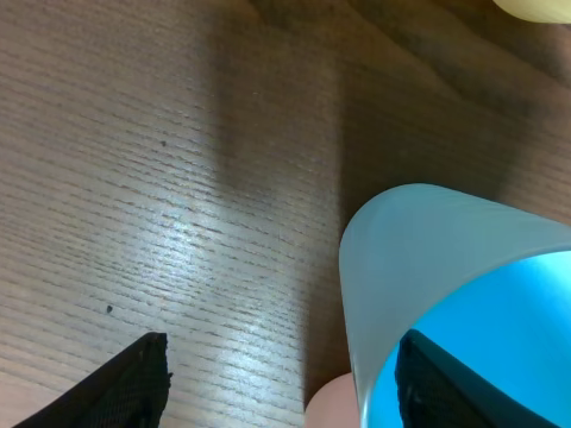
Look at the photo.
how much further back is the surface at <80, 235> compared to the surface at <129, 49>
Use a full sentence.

The depth gap between the surface at <129, 49> and the farther surface at <80, 235> is 20 mm.

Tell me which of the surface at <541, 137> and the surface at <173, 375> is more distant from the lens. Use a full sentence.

Of the surface at <541, 137> and the surface at <173, 375>, the more distant from the viewpoint is the surface at <173, 375>.

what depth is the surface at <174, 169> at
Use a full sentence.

From the viewpoint of this photo, the surface at <174, 169> is 147 mm away.

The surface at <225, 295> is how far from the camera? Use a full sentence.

The camera depth at the surface at <225, 295> is 165 mm.

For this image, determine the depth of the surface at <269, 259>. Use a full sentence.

The surface at <269, 259> sits 161 mm from the camera.

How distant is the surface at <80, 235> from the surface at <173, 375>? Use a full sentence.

A string stretched from the surface at <173, 375> to the surface at <80, 235> would measure 76 mm.

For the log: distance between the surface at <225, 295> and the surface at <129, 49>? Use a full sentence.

The distance of the surface at <225, 295> from the surface at <129, 49> is about 102 mm.

